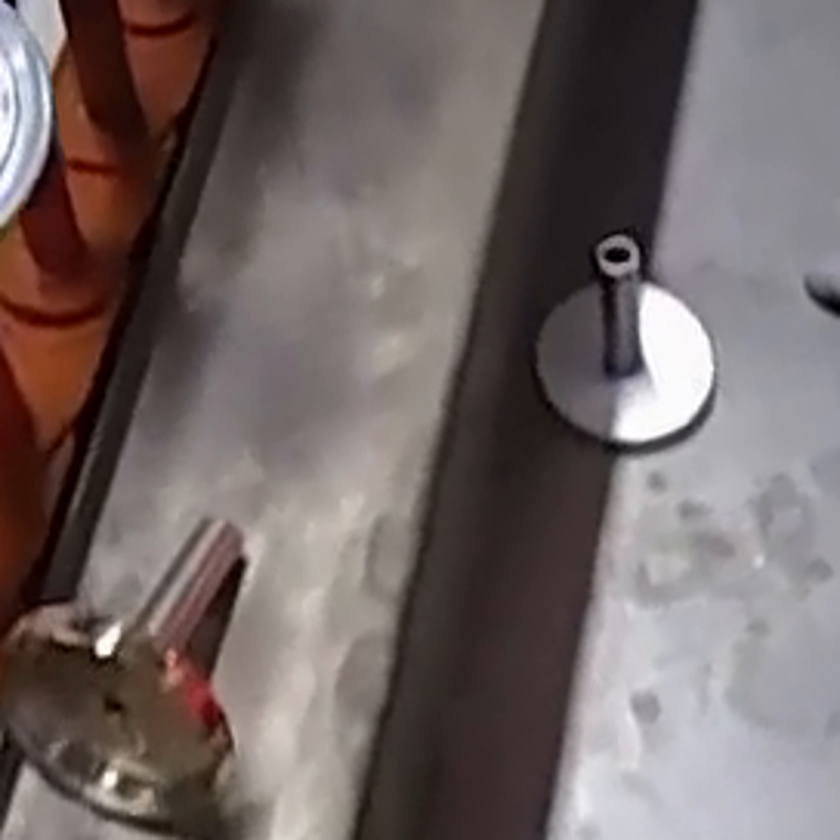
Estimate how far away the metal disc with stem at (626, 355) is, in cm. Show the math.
Opposite edges: (570, 294), (684, 437)
Real span ≈ 6.7 cm
Apparent span = √((684 − 570)² + (437 − 294)²) = 183 px
Focal length ≈ 2010 px
Depth = focal length × real span / apparent span = 2010 × 6.7 / 183 = 73.6 cm
